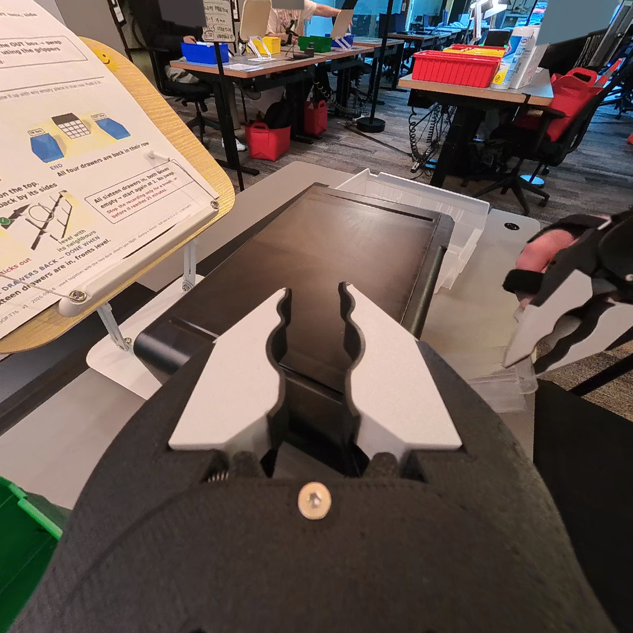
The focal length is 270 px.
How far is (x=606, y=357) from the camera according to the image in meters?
1.24

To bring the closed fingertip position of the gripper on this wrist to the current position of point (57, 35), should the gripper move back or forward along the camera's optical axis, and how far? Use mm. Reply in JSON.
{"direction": "forward", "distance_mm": 137}

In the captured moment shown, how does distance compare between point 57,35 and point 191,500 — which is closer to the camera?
point 191,500

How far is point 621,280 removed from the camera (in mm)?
215

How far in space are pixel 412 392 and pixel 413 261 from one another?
0.17 m

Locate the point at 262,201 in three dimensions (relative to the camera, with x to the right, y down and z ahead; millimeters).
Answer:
(-147, -313, 727)

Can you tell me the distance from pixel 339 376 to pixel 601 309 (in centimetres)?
24.5

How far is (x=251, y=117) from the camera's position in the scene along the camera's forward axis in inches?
134.09

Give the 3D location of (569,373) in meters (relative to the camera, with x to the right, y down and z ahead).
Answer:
(1.119, 0.252, 1.176)

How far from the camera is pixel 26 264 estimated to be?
23.0cm

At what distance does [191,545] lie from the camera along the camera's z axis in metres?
0.04

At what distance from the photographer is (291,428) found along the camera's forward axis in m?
0.14

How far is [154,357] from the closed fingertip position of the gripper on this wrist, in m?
0.11

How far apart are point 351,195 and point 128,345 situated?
1.230 feet

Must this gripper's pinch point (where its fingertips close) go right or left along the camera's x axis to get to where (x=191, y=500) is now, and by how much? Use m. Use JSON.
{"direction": "left", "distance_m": 0.023}

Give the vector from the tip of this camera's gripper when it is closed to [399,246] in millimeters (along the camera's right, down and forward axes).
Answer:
(73, -47, 82)

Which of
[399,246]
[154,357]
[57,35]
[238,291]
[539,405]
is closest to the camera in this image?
[154,357]

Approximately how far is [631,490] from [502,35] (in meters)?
3.33

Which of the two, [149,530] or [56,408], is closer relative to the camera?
[149,530]

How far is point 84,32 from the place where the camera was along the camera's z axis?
319.3cm

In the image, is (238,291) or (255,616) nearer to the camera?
(255,616)

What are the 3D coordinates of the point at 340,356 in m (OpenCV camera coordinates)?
(0.014, 0.024, 0.157)

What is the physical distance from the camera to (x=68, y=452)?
0.31 m

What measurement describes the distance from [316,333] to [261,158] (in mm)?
3075

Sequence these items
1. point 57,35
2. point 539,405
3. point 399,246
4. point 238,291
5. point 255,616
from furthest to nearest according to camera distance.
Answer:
point 539,405, point 57,35, point 399,246, point 238,291, point 255,616

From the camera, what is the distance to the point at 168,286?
1.621ft

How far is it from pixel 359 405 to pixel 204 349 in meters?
0.06
